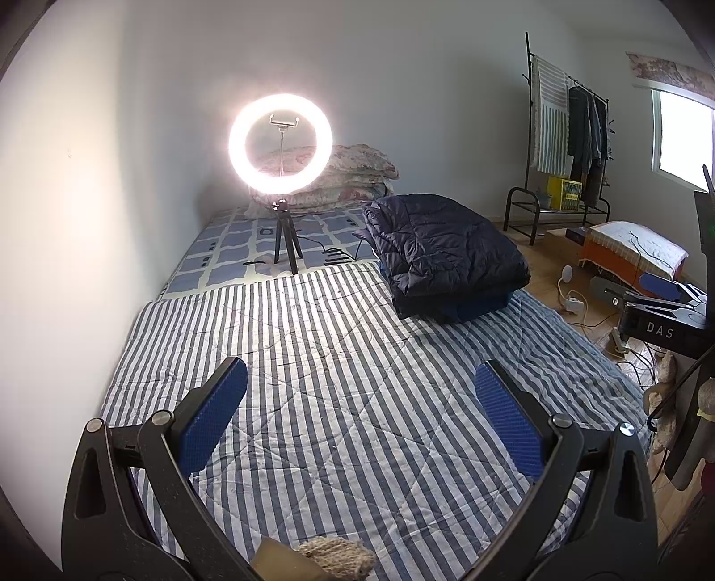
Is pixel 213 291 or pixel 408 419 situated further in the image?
pixel 213 291

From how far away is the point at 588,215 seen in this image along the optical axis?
6.545ft

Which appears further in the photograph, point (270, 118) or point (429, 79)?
point (429, 79)

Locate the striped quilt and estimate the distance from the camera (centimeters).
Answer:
[313, 358], 44.6 centimeters

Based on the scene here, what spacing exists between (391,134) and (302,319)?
4.897 ft

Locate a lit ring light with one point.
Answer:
[280,143]

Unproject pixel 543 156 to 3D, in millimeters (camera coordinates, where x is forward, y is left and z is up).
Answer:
(1634, -1451, 965)

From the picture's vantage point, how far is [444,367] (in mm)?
418

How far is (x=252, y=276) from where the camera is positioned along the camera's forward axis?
2.359 ft

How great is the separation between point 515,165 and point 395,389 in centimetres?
236.0

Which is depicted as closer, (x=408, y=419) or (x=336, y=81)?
(x=408, y=419)

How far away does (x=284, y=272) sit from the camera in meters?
0.732

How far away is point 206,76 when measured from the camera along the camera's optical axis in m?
1.045

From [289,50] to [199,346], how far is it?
1.594 m

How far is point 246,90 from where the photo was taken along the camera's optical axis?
1181 millimetres

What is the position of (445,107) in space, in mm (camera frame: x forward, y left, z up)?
(1578, -606, 1204)

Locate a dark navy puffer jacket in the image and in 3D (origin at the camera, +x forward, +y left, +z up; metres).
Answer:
(440, 253), at (0.467, -0.145, 0.047)

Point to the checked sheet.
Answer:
(233, 250)

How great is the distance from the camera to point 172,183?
833 mm

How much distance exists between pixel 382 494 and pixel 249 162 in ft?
2.164

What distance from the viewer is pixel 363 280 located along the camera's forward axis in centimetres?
67.4
